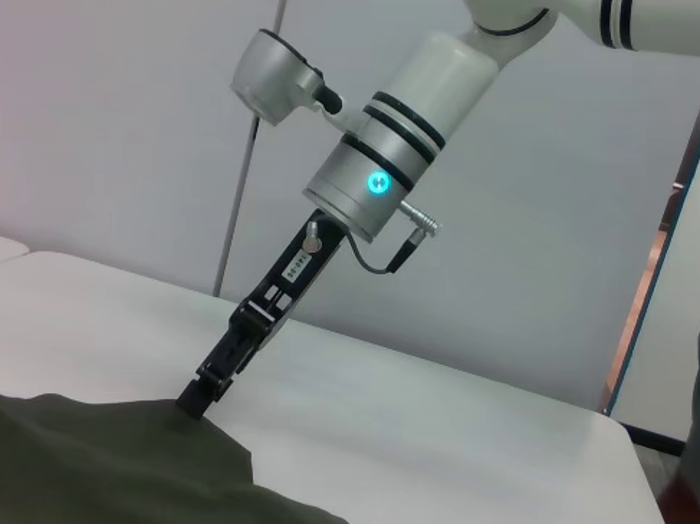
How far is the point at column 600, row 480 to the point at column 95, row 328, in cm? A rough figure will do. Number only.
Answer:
40
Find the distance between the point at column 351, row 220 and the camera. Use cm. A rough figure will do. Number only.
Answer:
52
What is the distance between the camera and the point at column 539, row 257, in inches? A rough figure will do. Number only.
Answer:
31
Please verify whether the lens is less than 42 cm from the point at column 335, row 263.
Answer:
Nope
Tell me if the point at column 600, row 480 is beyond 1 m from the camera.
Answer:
Nope
